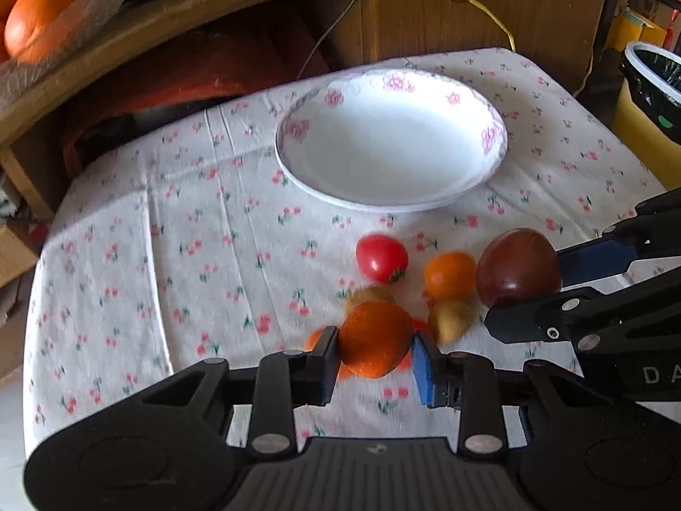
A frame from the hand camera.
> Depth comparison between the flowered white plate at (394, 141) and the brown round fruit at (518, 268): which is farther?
The flowered white plate.
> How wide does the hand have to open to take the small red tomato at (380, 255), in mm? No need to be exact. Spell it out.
Thirty-two millimetres.
